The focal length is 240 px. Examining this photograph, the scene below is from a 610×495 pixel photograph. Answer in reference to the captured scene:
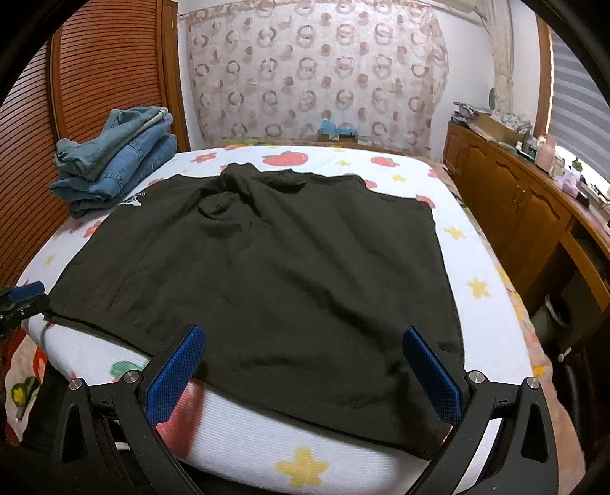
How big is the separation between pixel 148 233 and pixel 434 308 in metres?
0.323

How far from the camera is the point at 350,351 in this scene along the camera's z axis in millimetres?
167

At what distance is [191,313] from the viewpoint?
192 mm

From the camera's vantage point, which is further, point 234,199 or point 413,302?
point 234,199

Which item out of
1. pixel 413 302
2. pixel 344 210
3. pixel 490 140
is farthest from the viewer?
pixel 490 140

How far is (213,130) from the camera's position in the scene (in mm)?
2014

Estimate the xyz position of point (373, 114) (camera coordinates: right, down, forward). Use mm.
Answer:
(616, -1266, 1696)

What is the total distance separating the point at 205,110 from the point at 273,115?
2.290ft

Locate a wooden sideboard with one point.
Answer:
(526,198)

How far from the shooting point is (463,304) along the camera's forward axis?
19.9 centimetres

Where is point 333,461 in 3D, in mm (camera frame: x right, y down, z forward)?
(20, 120, 110)

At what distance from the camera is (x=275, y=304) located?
19.8cm

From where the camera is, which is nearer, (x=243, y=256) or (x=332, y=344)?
(x=332, y=344)

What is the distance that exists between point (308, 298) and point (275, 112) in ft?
7.021

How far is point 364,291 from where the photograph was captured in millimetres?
199

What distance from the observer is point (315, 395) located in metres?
0.144

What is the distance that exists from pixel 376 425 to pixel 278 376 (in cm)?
7.5

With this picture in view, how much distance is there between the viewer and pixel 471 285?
8.45 inches
